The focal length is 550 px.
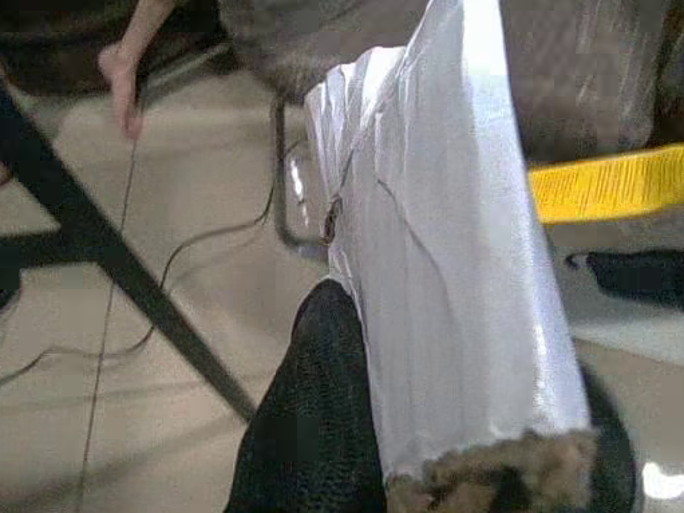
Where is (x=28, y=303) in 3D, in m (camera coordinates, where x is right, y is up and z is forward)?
(-0.555, -0.083, 0.936)

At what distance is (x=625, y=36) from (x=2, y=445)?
3.256 ft

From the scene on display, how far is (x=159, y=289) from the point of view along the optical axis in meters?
0.48

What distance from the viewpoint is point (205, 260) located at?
0.94m

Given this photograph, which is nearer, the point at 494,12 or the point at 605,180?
the point at 494,12

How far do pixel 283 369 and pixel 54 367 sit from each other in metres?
0.94

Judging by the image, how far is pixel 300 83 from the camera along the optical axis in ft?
2.00

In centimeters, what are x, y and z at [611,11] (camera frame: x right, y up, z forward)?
(27.8, 25.3, 57.2)

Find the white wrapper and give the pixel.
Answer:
(453,243)

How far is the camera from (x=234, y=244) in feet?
3.13

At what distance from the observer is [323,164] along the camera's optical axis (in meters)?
0.12

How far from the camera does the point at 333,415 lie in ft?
0.20

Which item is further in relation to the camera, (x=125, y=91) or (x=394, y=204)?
(x=125, y=91)

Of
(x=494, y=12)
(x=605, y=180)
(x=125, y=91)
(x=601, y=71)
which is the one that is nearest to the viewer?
(x=494, y=12)

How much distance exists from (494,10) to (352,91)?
0.05 m

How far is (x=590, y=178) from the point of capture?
8.50 inches

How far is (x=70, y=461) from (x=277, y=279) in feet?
1.38

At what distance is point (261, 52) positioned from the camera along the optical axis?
0.61 metres
